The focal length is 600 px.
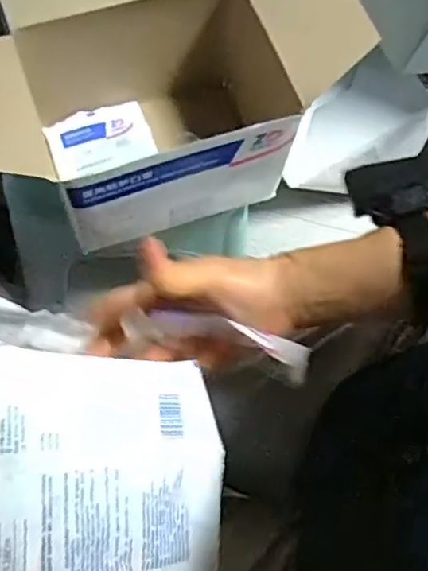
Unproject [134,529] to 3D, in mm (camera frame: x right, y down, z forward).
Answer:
(-38, 118, 289)

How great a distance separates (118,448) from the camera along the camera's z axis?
11.59 inches

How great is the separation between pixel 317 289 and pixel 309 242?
2.413ft

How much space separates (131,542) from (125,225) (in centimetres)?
45.3

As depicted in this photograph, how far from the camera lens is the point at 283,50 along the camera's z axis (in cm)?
61.8

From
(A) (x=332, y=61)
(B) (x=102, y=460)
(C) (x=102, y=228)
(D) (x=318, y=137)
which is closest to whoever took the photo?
(B) (x=102, y=460)

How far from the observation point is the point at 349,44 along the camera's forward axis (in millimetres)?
621

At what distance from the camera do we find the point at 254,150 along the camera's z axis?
65.3cm

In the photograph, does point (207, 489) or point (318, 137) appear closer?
point (207, 489)

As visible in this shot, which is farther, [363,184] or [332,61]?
[363,184]

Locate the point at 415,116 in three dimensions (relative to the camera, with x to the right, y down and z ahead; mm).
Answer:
(313, -262, 955)

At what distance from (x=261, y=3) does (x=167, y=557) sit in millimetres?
552

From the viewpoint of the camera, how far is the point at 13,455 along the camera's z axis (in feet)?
0.849

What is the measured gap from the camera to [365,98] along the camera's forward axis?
0.956 meters

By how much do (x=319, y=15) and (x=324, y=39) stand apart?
0.088 ft

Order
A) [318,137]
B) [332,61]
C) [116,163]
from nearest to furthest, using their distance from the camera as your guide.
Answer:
[332,61], [116,163], [318,137]

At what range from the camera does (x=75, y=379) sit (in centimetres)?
29.0

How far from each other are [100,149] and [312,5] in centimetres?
29.7

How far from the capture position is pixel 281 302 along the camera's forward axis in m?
0.399

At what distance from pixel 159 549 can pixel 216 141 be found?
41.5 centimetres

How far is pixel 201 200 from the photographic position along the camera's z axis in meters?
0.713

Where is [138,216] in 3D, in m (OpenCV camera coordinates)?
(-0.086, -0.078, 0.686)

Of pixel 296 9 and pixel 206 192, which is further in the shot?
pixel 206 192
